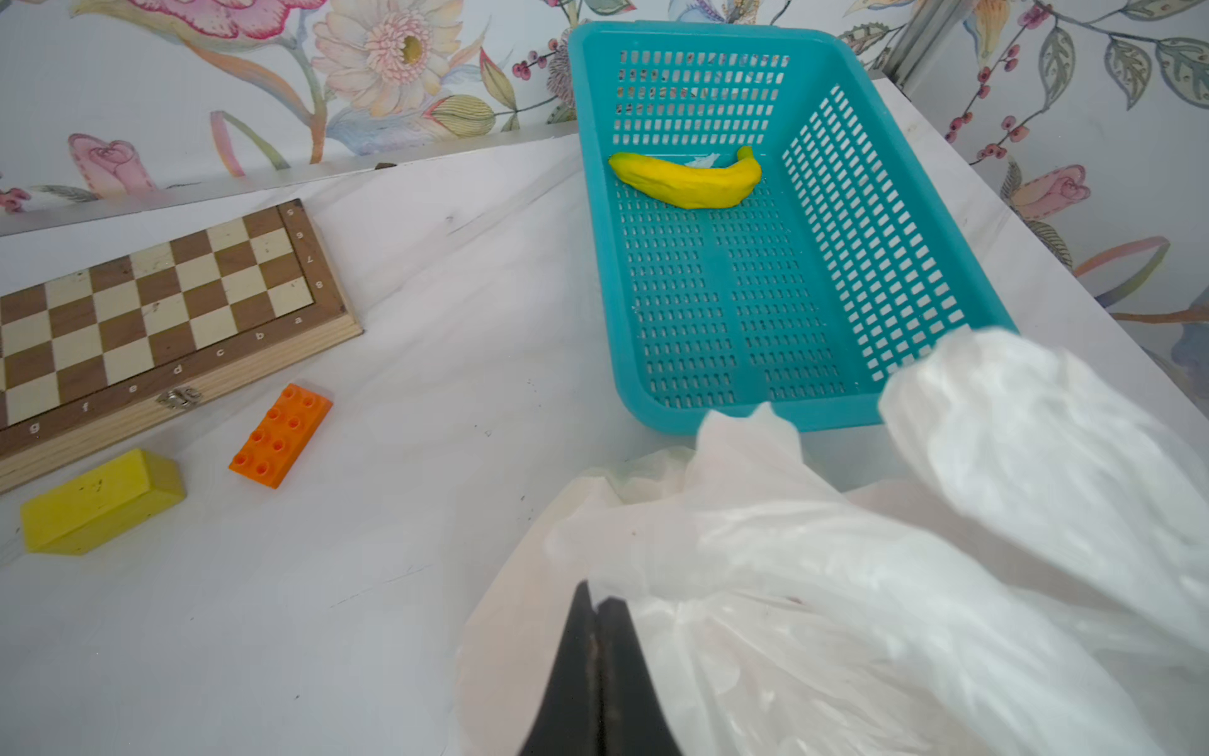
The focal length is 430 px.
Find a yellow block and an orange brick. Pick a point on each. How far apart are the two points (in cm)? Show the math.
Yellow block: pixel (97, 501), depth ≈ 24.8 cm
Orange brick: pixel (282, 435), depth ≈ 29.4 cm
Offset across the image ≈ 8.0 cm
Depth offset = 29.4 - 24.8 = 4.6 cm
Straight-line distance = √(offset across the image² + depth offset²) = √(8.0² + 4.6²) = 9.2 cm
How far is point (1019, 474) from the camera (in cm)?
7.5
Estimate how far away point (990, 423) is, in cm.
7.6
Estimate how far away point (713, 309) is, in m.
0.381
